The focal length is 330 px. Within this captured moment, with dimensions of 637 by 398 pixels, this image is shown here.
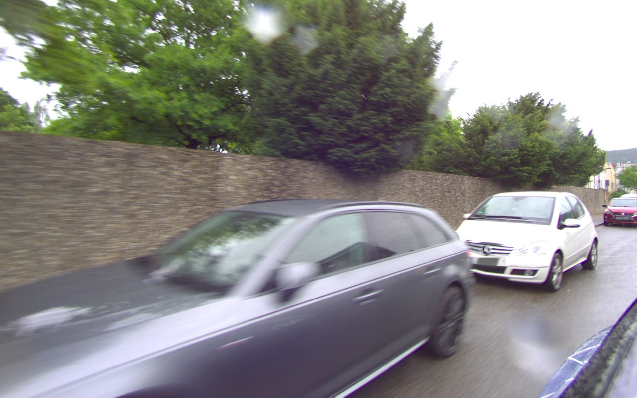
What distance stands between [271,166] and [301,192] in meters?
0.91

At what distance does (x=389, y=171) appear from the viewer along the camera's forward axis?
8.82 meters

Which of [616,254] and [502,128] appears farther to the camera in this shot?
[502,128]

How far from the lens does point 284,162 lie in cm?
710

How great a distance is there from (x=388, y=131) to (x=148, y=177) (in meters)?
5.21

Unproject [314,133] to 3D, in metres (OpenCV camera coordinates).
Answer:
(0.00, -1.34, 7.47)

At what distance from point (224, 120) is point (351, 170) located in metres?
6.16

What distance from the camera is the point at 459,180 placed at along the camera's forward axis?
12.3m

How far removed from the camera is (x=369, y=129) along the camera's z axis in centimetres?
716

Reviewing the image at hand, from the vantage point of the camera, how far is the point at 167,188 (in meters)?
5.49

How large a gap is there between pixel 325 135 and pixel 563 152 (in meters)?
15.2

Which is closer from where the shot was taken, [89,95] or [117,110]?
[89,95]

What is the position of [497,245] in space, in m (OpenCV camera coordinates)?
(3.07, 0.81, 5.51)

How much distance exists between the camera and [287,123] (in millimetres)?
8591

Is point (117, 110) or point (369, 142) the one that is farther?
point (117, 110)

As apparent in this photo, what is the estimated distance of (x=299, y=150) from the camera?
7653mm

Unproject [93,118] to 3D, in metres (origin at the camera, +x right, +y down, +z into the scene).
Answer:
(-7.39, -2.46, 11.03)

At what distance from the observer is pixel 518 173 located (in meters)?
13.9

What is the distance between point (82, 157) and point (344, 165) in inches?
207

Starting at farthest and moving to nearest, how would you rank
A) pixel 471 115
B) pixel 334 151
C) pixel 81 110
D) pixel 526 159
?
1. pixel 471 115
2. pixel 526 159
3. pixel 81 110
4. pixel 334 151

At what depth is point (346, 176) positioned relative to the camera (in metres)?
8.34

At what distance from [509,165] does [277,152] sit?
11363 mm

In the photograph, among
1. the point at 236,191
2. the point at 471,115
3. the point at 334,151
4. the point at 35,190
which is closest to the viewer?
the point at 35,190
